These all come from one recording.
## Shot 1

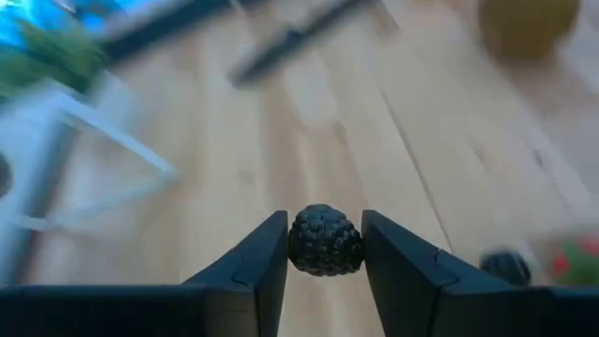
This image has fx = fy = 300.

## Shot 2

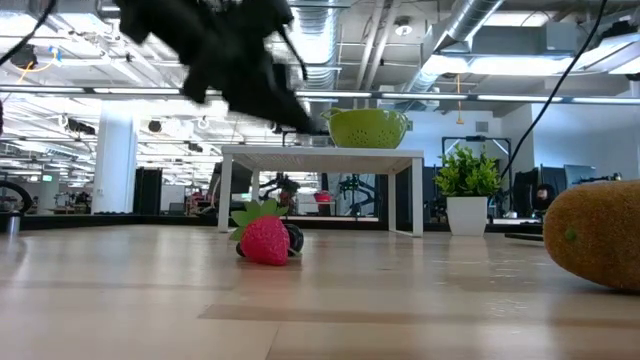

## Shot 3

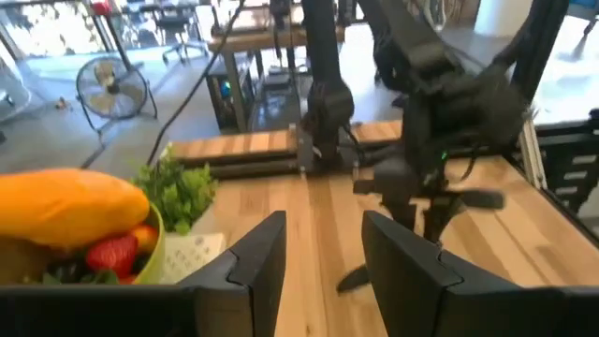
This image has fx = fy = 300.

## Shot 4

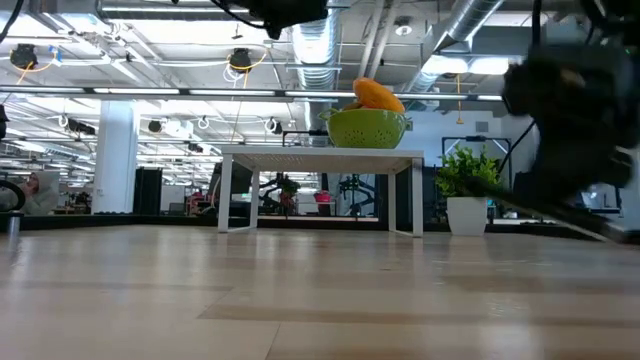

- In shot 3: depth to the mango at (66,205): 0.196 m.
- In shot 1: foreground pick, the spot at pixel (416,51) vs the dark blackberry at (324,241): The dark blackberry at (324,241).
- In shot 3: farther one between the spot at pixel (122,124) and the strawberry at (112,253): The spot at pixel (122,124).
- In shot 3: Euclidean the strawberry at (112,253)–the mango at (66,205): 0.047 m.
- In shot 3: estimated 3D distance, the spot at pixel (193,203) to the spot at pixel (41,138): 3.371 m.
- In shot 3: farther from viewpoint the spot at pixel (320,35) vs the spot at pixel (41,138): The spot at pixel (41,138).
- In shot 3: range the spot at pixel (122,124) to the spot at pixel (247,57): 1.408 m.
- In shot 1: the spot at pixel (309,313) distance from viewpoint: 0.214 m.
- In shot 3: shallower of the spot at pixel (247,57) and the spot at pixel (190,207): The spot at pixel (190,207).
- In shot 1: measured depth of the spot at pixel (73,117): 0.235 m.
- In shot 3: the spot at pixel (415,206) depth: 0.399 m.
